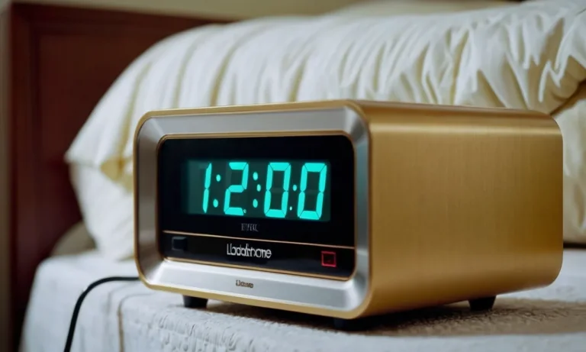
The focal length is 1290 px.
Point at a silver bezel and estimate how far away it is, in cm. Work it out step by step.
Pixel: (228, 275)
Edge pixels: (136, 190), (368, 234)
Apparent size = √((368 − 136)² + (234 − 190)²) = 236 px
True size ≈ 15.2 cm
Depth = focal length × true size ÷ apparent size = 1290 × 15.2 ÷ 236 = 83.1 cm
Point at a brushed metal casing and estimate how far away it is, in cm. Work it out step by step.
Pixel: (403, 205)
Edge pixels: (137, 208), (561, 201)
Apparent size = √((561 − 137)² + (208 − 201)²) = 424 px
True size ≈ 26.1 cm
Depth = focal length × true size ÷ apparent size = 1290 × 26.1 ÷ 424 = 79.4 cm
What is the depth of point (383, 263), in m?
0.75
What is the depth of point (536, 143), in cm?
84.1
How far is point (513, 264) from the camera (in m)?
0.82
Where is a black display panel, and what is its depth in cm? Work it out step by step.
Pixel: (259, 201)
Edge pixels: (157, 190), (352, 208)
Apparent size = √((352 − 157)² + (208 − 190)²) = 196 px
True size ≈ 12.7 cm
Depth = focal length × true size ÷ apparent size = 1290 × 12.7 ÷ 196 = 83.6 cm
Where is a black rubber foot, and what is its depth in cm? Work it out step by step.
Pixel: (350, 324)
Edge pixels: (333, 324), (368, 325)
Apparent size = √((368 − 333)² + (325 − 324)²) = 35 px
True size ≈ 2.1 cm
Depth = focal length × true size ÷ apparent size = 1290 × 2.1 ÷ 35 = 77.4 cm
